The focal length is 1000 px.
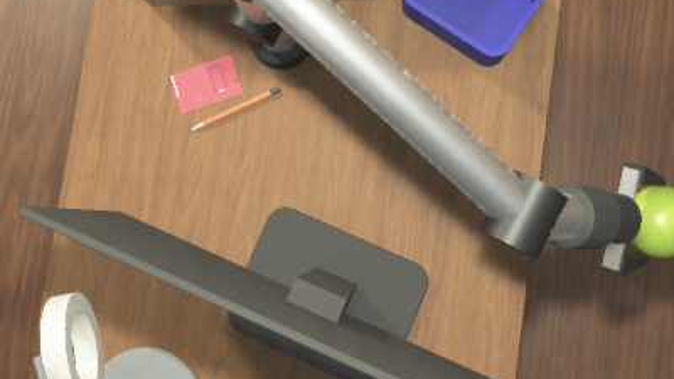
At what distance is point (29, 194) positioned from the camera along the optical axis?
194.3cm

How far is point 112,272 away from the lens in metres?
1.301

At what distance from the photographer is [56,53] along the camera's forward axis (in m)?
1.951

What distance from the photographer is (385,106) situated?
0.911 meters

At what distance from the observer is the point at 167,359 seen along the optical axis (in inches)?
50.34

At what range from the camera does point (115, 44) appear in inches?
51.67

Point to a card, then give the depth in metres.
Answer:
(206, 85), 1.303 metres

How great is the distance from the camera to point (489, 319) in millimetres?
1272

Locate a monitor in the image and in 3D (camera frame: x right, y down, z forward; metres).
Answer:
[319,309], at (-0.018, 0.118, 1.004)
